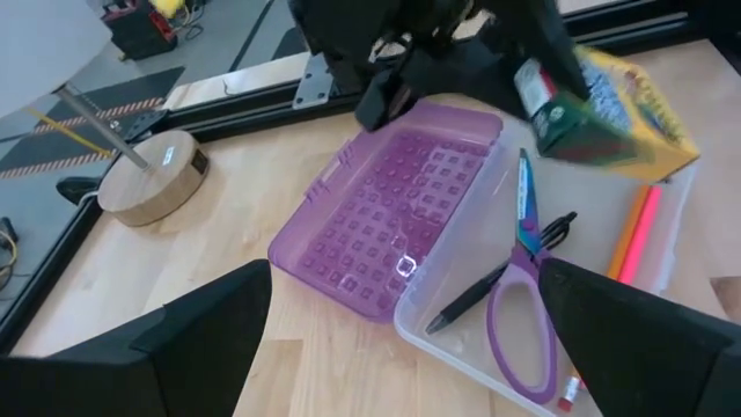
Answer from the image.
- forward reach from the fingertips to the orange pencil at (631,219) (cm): 15
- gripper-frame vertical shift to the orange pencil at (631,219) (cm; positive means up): -4
